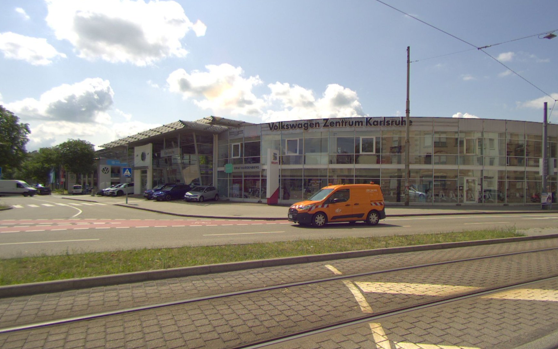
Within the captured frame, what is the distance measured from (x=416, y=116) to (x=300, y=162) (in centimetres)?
1043

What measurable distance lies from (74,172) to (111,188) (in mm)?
37519

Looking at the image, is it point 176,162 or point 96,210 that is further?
point 176,162

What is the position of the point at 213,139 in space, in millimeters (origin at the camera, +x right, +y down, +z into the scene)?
(-7263, -3734, 34991)

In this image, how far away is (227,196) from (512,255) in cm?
2792

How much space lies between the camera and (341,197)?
15312mm

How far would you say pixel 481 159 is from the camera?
27.5 m

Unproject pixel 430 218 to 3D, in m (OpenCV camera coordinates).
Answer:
(7.77, 2.16, 16.41)

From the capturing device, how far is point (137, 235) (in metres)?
9.60

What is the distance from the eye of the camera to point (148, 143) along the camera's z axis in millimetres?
38524

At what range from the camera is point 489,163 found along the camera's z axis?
27.7m

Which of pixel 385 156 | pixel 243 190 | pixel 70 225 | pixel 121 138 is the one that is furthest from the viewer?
pixel 121 138

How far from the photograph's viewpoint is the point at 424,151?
1064 inches

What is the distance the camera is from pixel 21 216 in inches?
613

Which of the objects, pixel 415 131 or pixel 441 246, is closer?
pixel 441 246

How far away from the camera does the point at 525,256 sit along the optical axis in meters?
6.92

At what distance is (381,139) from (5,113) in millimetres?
69159

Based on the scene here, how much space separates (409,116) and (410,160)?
3.60 m

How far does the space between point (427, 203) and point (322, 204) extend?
1581 cm

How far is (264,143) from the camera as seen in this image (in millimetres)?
30833

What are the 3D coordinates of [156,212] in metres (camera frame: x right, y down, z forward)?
(-7.35, 2.22, 18.95)

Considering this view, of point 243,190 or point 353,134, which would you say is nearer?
point 353,134

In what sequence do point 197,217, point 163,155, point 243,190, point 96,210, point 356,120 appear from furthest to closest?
point 163,155, point 243,190, point 356,120, point 96,210, point 197,217
